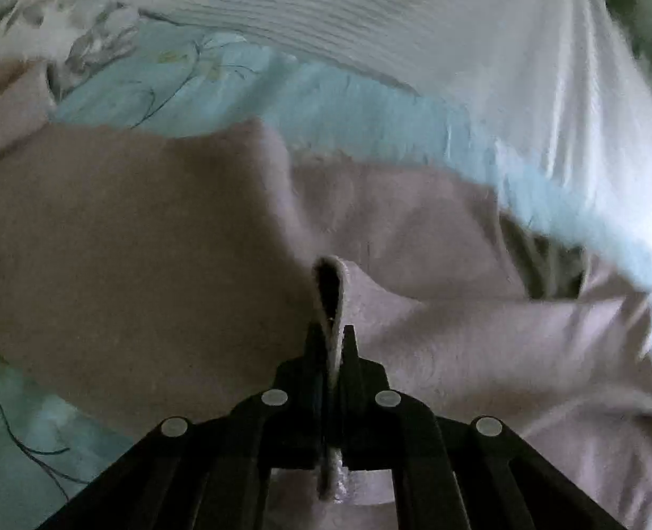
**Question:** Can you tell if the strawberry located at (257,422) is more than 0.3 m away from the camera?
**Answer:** Not in frame.

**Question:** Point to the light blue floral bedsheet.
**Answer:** (178,79)

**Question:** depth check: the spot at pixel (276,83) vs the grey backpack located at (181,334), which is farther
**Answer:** No grey backpack visible.

